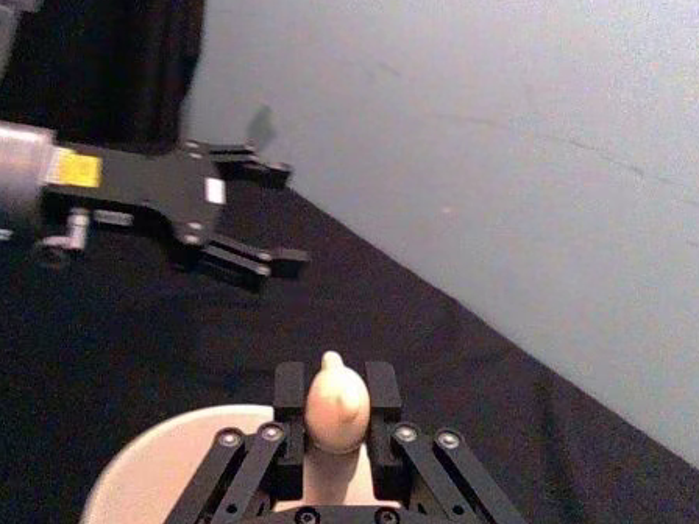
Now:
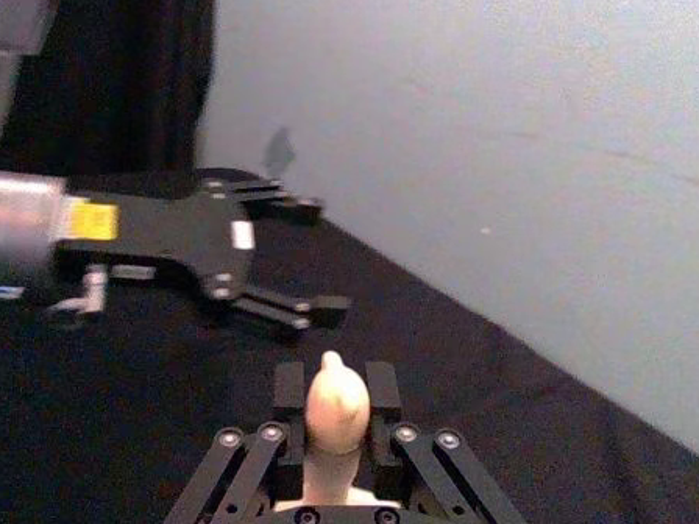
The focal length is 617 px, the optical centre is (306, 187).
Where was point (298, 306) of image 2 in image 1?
[262, 255]
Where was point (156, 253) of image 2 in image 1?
[134, 201]
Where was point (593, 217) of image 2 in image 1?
[542, 200]
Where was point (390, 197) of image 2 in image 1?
[362, 177]
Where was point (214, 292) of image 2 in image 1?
[186, 238]
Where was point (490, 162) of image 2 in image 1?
[454, 147]
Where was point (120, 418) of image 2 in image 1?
[94, 357]
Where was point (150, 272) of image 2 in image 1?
[128, 218]
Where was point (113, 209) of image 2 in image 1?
[97, 161]
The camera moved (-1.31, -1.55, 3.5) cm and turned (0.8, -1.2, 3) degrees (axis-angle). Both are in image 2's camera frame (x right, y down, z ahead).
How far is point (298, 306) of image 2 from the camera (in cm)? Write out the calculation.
Same point in image 1: (262, 255)
Lens distortion: small
Corrected for the turn = (262, 255) rotated by (-0.8, 1.2, -3) degrees = (279, 266)
Shift in y = 266 - 306 = -40 px
Pixels from centre = 266 - 187 = 79 px
Depth = (focal length * move down - pixels from centre * move ahead) / shift = (617 * (-1.55) - 79 * 3.5) / (-40) = (-956.35 - 276.5) / (-40) = -1232.85 / (-40) = 30.8 cm
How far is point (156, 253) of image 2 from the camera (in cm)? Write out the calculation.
Same point in image 1: (134, 201)
Lens distortion: small
Corrected for the turn = (134, 201) rotated by (-0.8, 1.2, -3) degrees = (149, 218)
Shift in y = 218 - 253 = -35 px
Pixels from centre = 218 - 187 = 31 px
Depth = (focal length * move down - pixels from centre * move ahead) / shift = (617 * (-1.55) - 31 * 3.5) / (-35) = (-956.35 - 108.5) / (-35) = -1064.85 / (-35) = 30.4 cm
